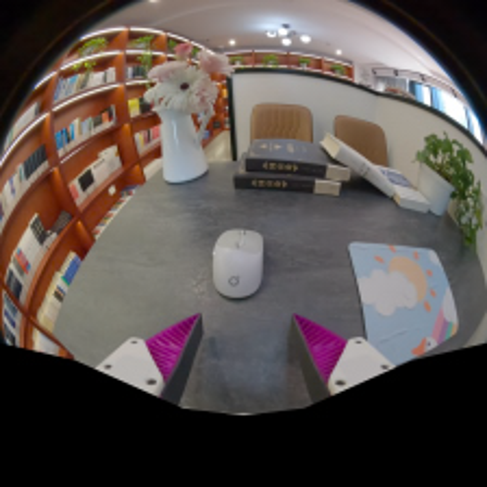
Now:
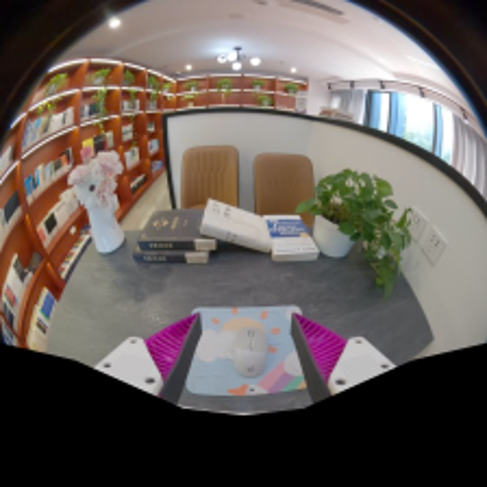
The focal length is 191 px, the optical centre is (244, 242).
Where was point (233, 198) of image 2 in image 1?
hidden
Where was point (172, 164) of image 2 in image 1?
[237, 120]
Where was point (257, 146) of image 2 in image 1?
[328, 111]
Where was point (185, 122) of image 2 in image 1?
[252, 80]
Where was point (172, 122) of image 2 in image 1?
[238, 79]
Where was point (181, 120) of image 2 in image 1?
[247, 77]
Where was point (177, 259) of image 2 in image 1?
[301, 187]
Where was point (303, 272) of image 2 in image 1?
[423, 221]
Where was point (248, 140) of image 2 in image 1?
[319, 104]
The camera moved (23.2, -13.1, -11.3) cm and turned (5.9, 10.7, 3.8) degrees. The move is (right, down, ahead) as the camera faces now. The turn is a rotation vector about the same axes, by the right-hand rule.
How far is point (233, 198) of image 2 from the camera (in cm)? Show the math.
Same point in image 1: hidden, so can't triangulate
Depth by eye ≈ 133.0 cm
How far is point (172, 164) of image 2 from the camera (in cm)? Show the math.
Same point in image 1: (237, 120)
Lens distortion: too large to triangulate
Depth by eye ≈ 134.9 cm
